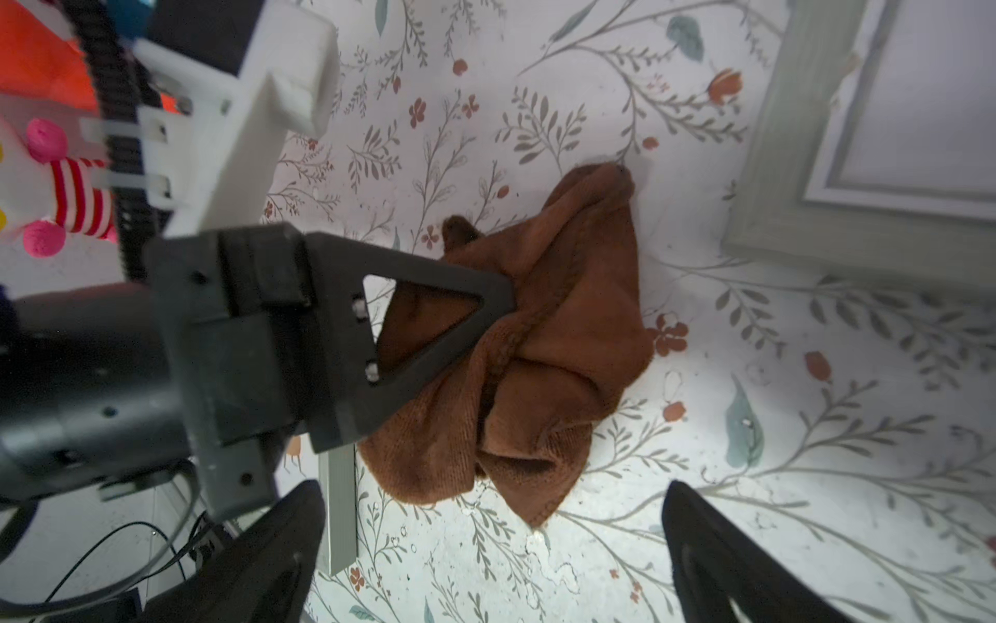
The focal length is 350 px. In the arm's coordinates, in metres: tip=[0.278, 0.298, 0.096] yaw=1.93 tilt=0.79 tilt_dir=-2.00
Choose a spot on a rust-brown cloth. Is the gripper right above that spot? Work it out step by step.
Rust-brown cloth: pixel (506, 416)
Spot straight below the gripper: (560, 459)
Error right in the picture ≈ -0.012 m
Error up in the picture ≈ 0.016 m
Picture right, in the arm's axes = (cos(yaw), sin(yaw)) = (cos(1.93), sin(1.93)) = (-0.352, 0.936)
Picture up, in the arm's axes = (-sin(yaw), cos(yaw)) = (-0.936, -0.352)
Move = error right × picture right + error up × picture up = -0.012 × (-0.352, 0.936) + 0.016 × (-0.936, -0.352) = (-0.011, -0.017) m
Target = tip + move = (0.278, 0.298) + (-0.011, -0.017) = (0.267, 0.281) m
Distance to move = √((-0.011)² + (-0.017)²) = 0.02025 m
Lined up (within 0.02 m)? 0.02025 ≥ 0.02, so no
